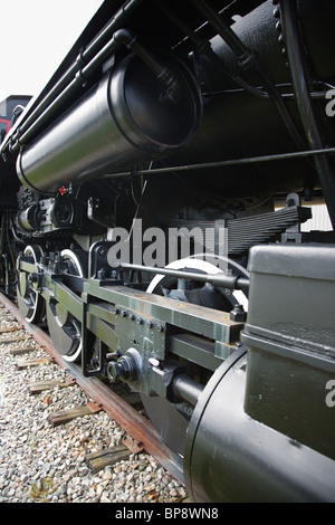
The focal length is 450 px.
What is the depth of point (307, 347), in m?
1.562
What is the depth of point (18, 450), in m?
3.087
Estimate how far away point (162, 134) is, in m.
2.574
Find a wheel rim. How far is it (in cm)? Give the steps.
Location: (161, 403)
Edge pixels: (165, 441), (201, 260)
Span in pixels = √((201 - 165)² + (441 - 260)²) = 185 px
Physical span ≈ 121.4 cm
Distance = focal length · physical span / span in pixels = 450 · 121.4 / 185 = 295.3 cm
